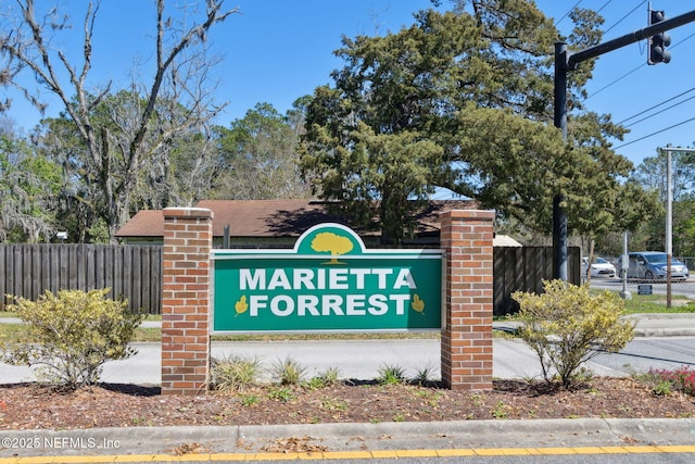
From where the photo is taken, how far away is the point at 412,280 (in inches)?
261

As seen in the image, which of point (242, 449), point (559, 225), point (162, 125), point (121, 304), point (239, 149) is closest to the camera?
point (242, 449)

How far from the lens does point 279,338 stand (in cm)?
1235

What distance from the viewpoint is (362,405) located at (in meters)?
5.75

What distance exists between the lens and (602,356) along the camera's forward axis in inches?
406

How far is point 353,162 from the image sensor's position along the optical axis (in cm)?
1576

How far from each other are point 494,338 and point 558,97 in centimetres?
520

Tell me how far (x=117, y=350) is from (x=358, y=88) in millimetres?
13816

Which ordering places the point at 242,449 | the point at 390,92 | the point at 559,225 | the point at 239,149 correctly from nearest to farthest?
the point at 242,449 < the point at 559,225 < the point at 390,92 < the point at 239,149

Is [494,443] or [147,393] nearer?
[494,443]

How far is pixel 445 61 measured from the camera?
17.0 m

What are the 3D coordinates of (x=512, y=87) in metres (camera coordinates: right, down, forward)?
(5.07, -4.45, 17.75)

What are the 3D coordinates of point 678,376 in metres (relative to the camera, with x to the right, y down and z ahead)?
(3.77, 1.65, 6.57)

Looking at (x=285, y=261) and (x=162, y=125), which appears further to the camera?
(x=162, y=125)

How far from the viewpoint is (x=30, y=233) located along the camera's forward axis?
1134 inches

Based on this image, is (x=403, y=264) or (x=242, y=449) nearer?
(x=242, y=449)

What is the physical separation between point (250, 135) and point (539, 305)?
49.4 meters

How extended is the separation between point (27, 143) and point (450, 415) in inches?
1611

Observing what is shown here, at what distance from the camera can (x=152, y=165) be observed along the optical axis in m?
32.4

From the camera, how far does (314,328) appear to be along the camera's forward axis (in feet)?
21.2

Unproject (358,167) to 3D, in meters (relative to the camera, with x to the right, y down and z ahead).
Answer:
(0.31, -1.76, 15.83)

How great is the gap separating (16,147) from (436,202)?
28.2 m

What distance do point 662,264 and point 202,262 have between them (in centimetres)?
3508
